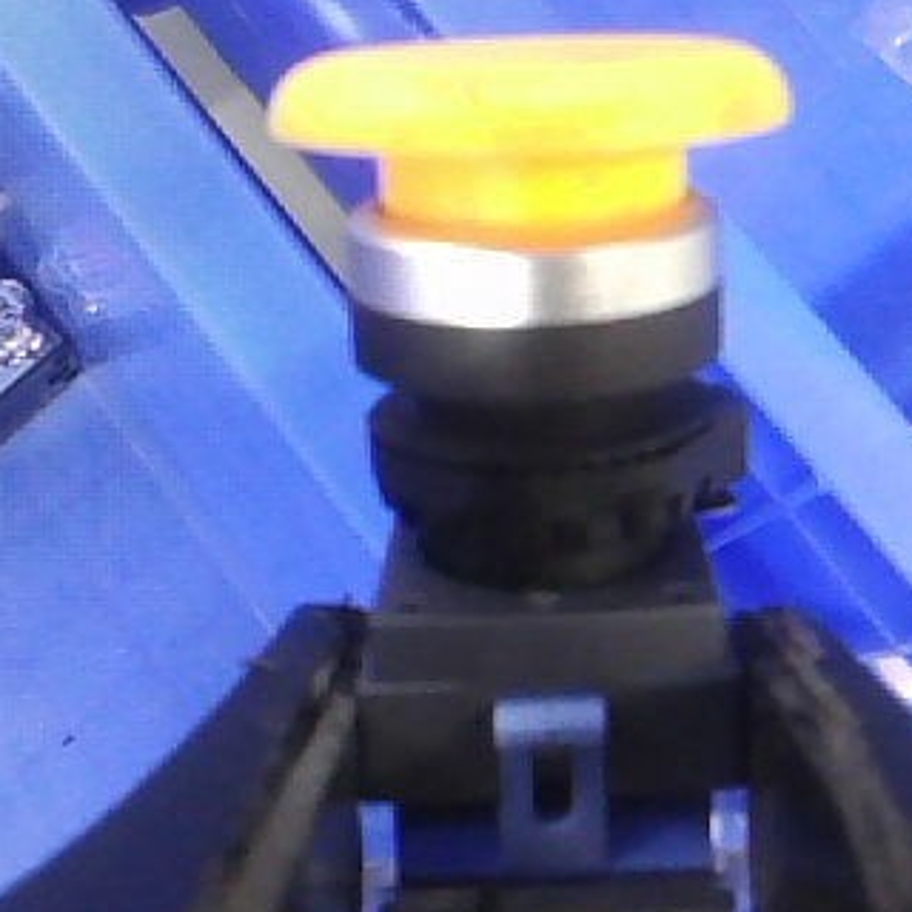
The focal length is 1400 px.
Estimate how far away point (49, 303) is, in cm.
32.2
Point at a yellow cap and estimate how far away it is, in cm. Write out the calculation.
Location: (537, 141)
Edge pixels: (330, 151), (746, 135)
Span in pixels = √((746 − 330)² + (151 − 135)²) = 416 px
Actual span ≈ 3.1 cm
Depth = focal length × actual span ÷ span in pixels = 1400 × 3.1 ÷ 416 = 10.4 cm
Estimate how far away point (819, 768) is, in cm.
8.7
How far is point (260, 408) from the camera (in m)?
0.196
